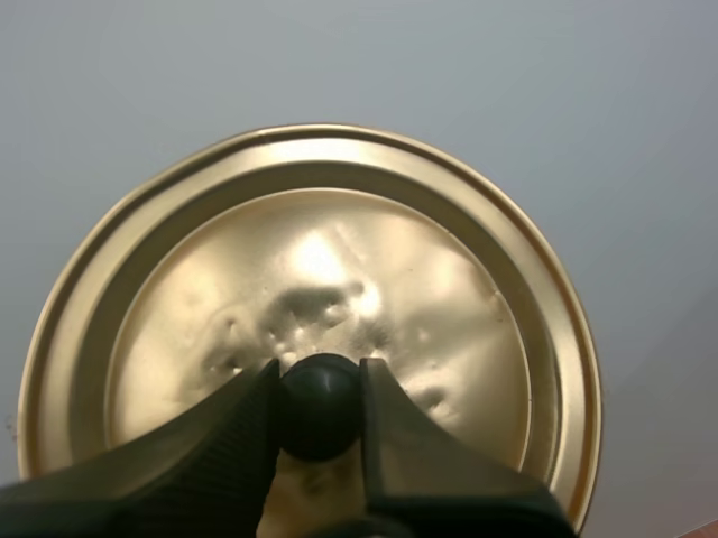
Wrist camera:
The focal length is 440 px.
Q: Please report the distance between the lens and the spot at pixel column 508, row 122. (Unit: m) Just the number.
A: 0.284
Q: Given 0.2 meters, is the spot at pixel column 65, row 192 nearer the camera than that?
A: No.
